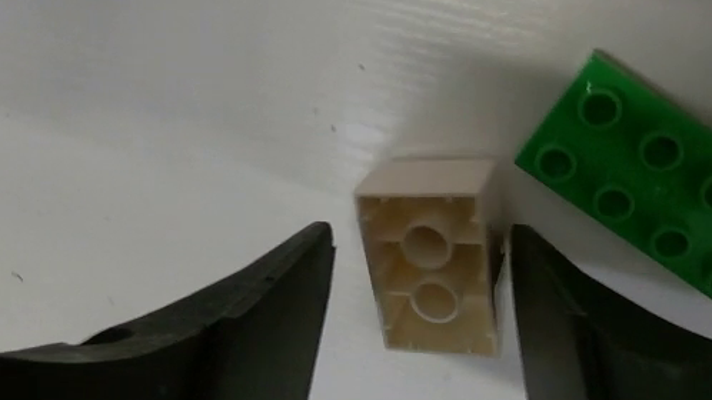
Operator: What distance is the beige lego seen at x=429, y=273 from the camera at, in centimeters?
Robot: Maybe 13 cm.
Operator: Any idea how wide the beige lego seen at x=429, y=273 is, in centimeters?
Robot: Maybe 3 cm.
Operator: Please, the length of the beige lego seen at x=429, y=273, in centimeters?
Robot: Looks like 5 cm.
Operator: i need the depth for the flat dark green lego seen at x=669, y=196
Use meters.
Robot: It's about 0.12 m away.
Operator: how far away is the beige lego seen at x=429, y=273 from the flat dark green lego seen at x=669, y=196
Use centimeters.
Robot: Looks like 6 cm.
